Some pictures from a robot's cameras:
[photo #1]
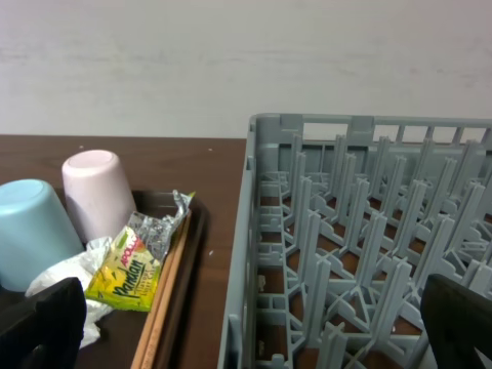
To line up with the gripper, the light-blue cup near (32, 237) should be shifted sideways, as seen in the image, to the right.
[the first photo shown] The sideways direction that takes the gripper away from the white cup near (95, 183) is right.
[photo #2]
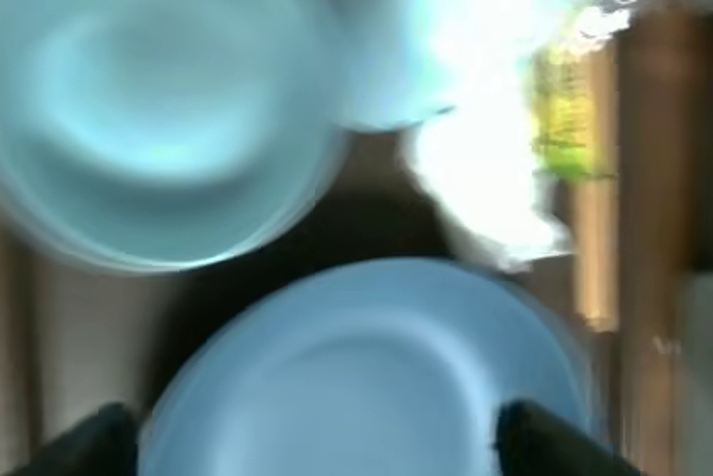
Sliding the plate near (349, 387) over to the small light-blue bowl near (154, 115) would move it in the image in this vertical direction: up.
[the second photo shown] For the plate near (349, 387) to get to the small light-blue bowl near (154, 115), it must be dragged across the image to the left.
